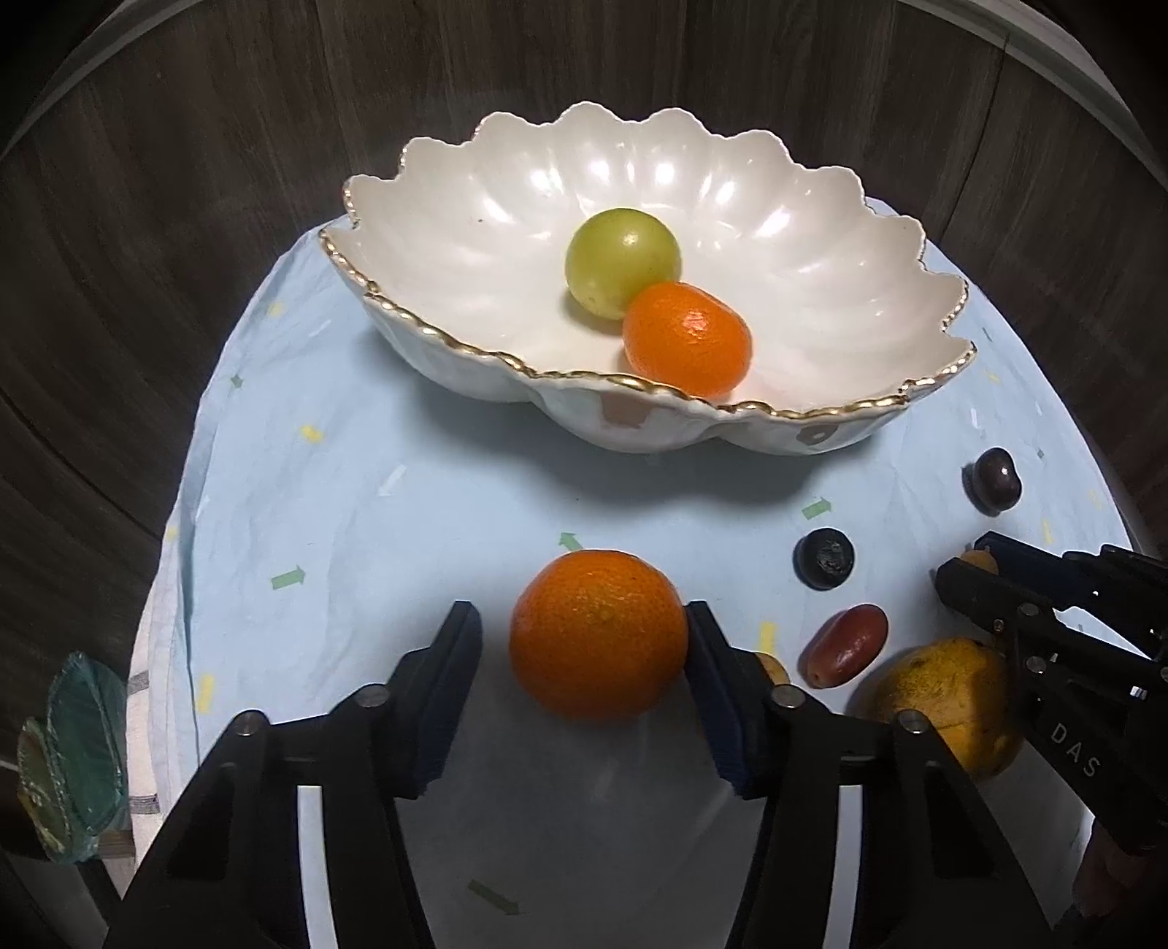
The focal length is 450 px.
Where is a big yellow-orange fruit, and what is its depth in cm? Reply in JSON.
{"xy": [598, 627], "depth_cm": 9.5}
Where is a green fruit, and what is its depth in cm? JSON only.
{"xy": [622, 252], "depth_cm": 15.0}
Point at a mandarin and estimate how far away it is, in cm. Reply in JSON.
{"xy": [687, 341], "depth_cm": 13.1}
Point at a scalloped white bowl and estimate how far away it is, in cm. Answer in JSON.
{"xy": [452, 252], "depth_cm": 19.8}
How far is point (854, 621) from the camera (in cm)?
11.5
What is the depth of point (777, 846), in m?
0.043
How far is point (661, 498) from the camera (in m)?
0.150
